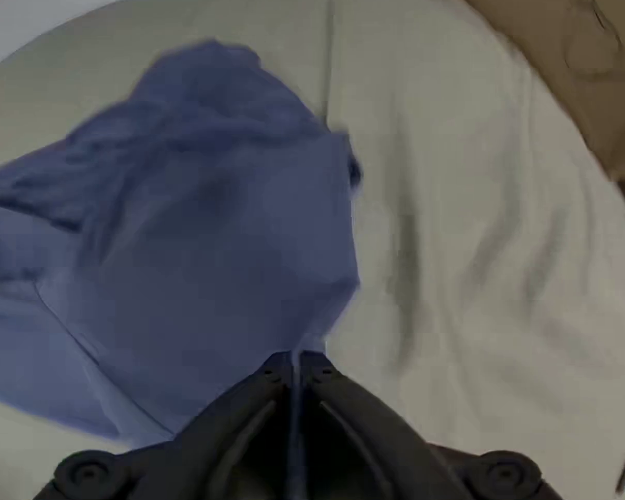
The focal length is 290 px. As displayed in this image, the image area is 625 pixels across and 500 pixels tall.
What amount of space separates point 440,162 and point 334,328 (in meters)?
0.146

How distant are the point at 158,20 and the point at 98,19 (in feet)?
0.608

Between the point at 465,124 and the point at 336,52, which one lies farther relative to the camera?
the point at 336,52

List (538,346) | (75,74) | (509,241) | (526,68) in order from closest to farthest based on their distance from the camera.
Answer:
(538,346) < (509,241) < (75,74) < (526,68)

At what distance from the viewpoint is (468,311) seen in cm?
16.7

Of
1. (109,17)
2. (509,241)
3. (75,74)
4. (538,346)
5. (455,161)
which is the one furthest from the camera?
(109,17)

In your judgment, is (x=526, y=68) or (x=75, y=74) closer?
(x=75, y=74)

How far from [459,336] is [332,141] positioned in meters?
0.152

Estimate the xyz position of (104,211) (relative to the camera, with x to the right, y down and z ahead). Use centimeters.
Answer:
(-14.9, -2.6, 17.5)

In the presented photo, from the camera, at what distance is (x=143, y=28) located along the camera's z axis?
285mm

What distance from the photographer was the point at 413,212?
19.0cm

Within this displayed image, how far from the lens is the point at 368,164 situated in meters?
0.202

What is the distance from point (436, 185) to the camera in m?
0.199

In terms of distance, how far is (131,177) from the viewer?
185mm

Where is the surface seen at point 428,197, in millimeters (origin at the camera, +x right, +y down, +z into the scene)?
(82, -36, 194)

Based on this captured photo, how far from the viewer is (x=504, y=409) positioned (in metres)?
0.145

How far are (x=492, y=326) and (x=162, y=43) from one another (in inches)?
17.02

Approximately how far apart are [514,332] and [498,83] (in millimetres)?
271

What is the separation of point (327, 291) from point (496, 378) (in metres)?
0.123

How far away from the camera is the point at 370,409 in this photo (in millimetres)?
73

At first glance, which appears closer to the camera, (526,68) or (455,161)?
(455,161)

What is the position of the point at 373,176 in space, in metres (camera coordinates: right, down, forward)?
(0.043, -0.051, 0.199)

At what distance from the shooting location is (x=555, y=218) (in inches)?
7.69
